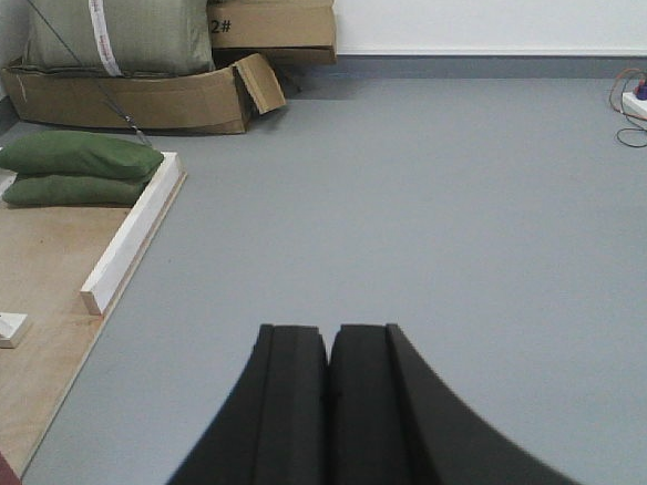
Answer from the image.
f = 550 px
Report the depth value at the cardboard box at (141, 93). 6.6 feet.
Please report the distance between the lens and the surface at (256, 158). 6.5 feet.
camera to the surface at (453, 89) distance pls 7.9 feet.
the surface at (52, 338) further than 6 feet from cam No.
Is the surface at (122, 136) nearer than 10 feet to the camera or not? Yes.
